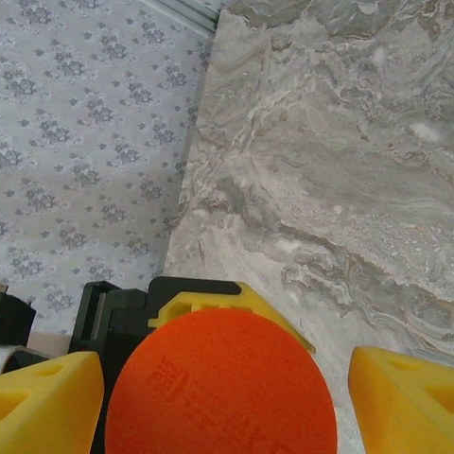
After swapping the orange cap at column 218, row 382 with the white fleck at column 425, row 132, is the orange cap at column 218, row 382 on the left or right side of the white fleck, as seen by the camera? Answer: right
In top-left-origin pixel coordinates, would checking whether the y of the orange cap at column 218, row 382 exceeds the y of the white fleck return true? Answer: yes
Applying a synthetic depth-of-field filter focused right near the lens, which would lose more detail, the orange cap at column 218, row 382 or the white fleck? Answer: the white fleck
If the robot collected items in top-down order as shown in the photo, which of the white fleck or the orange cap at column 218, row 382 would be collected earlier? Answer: the white fleck
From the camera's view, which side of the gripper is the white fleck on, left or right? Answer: right
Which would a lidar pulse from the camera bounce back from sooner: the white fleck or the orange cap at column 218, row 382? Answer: the orange cap
